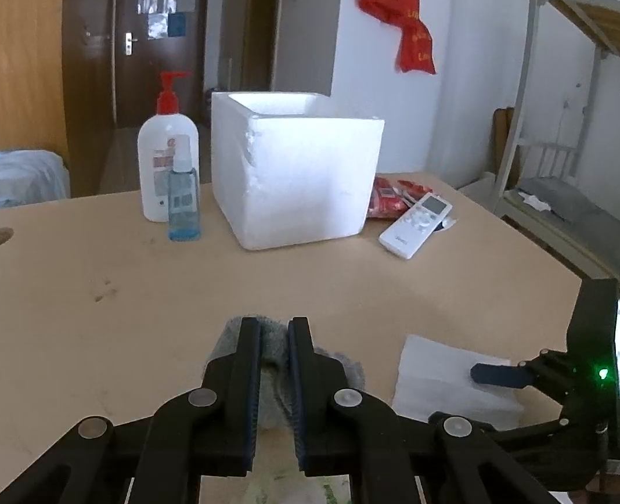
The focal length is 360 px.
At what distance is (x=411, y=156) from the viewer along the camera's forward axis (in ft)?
6.676

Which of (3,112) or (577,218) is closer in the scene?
(3,112)

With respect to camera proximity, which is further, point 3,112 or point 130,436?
point 3,112

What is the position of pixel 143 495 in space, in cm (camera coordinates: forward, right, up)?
(4.7, -2.7, -4.3)

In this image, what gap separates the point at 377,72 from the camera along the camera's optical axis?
1.646 m

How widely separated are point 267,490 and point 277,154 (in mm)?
308

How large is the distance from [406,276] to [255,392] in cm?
35.6

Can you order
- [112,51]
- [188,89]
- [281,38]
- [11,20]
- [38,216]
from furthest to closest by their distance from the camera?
[188,89] → [112,51] → [281,38] → [11,20] → [38,216]

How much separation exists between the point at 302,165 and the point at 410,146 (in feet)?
5.889

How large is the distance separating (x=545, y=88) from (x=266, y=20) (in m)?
2.197

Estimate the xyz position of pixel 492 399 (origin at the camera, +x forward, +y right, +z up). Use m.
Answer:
(0.263, 0.161, -0.127)

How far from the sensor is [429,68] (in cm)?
165.3

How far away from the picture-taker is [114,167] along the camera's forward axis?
2471 mm

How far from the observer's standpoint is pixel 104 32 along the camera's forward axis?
221.5 cm

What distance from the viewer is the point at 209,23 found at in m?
3.219

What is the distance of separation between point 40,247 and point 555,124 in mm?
2720

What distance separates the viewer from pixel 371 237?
490mm

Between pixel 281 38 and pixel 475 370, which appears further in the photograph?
pixel 281 38

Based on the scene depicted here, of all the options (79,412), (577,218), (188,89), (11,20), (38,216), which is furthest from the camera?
(188,89)

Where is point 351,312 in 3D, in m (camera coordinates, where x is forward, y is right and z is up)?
(0.354, 0.042, -0.061)

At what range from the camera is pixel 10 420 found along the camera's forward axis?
0.178 meters

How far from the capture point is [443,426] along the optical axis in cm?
7.1

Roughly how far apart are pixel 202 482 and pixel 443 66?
7.154 ft
